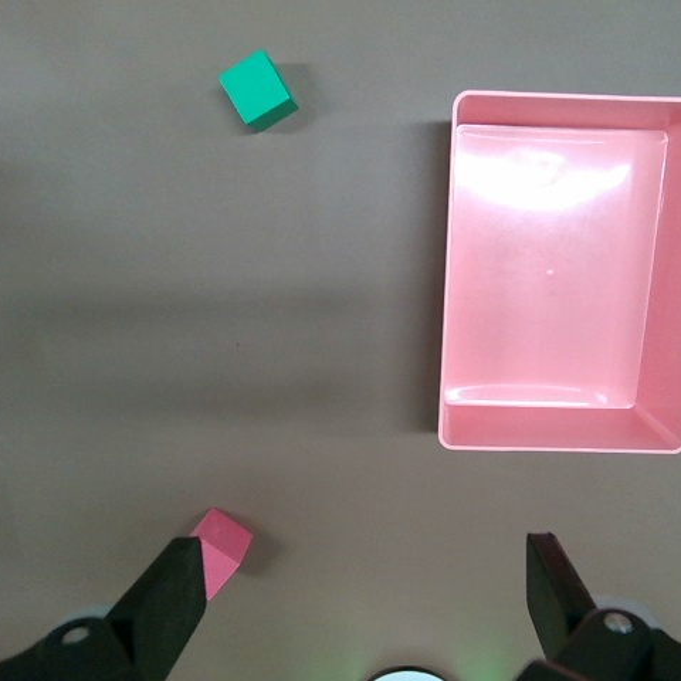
| the green cube @ <258, 92> physical width | 0.051 meters. |
| depth to the pink bin @ <586, 197> | 0.570 meters. |
